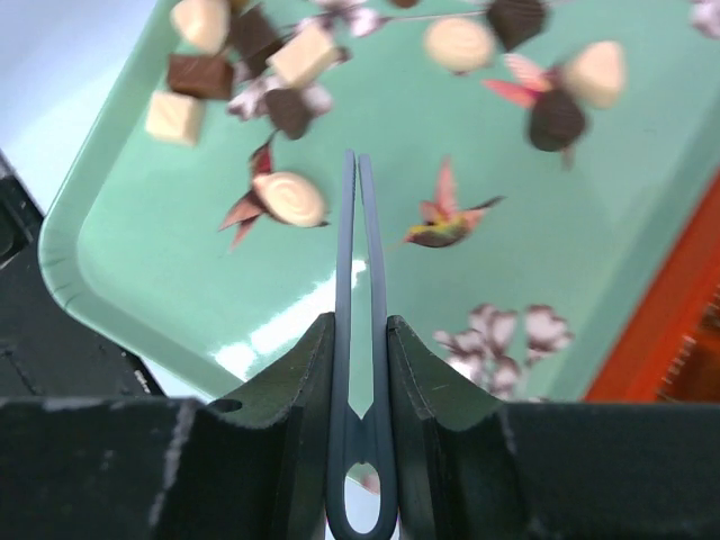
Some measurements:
What's the remaining forward stroke to the dark chocolate near (558, 123)? Give it in centimeters. -> 12.3
Do you need to move left to be aligned with the dark chocolate near (558, 123)? (Y/N) -> N
Along the gripper's pointing direction, would the tray near (138, 264) lie beyond a 6.4 cm advance? (Y/N) -> Y
left or right of the jaws: the tray near (138, 264) -> left
The gripper tips — how far from the brown rectangular chocolate near (204, 75)? Give it in centimeters. -> 17.6
